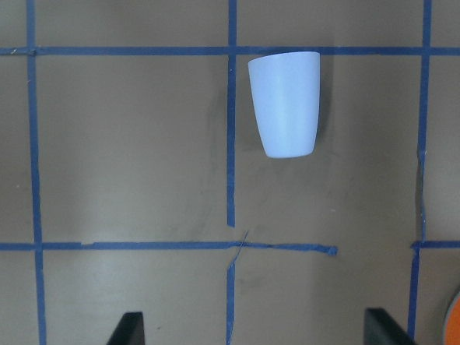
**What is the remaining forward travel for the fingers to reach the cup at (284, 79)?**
roughly 9.1 in

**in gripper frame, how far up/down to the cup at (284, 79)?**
up by 5.9 in

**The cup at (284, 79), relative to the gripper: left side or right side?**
right

